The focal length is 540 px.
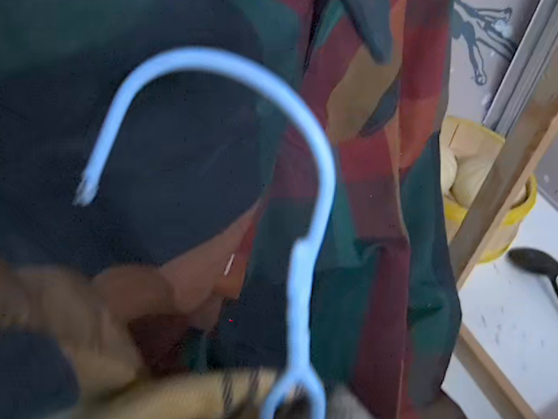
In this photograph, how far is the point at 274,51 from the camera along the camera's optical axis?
0.18 meters

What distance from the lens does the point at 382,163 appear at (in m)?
0.38

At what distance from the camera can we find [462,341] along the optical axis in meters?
0.51

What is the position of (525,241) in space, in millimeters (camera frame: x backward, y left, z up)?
(-642, -274, -33)

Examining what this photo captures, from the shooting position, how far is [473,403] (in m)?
0.49

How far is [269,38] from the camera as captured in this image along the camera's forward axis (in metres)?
0.17

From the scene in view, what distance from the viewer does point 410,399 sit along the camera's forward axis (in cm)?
45.8

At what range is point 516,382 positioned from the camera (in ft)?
1.68

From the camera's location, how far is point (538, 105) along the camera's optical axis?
1.245ft

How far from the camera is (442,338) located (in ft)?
1.55

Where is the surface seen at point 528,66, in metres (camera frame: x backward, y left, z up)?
(-0.757, -0.330, 0.180)
